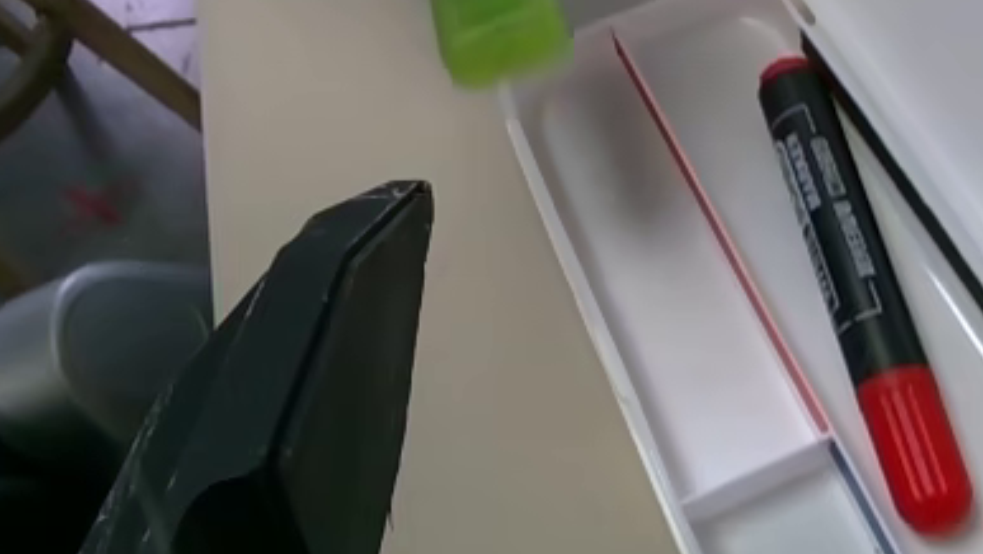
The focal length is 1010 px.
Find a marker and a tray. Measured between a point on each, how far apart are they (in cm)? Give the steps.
Marker: pixel (862, 288), depth ≈ 22.8 cm
Tray: pixel (631, 189), depth ≈ 26.4 cm
Gap in the image plane ≈ 5.7 cm
Depth gap = 26.4 - 22.8 = 3.6 cm
Straight-line distance = sqrt(gap in the image plane^2 + depth gap^2) = sqrt(5.7^2 + 3.6^2) = 6.7 cm
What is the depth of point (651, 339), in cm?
23.8
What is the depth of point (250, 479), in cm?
7.6
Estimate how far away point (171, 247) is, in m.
1.314
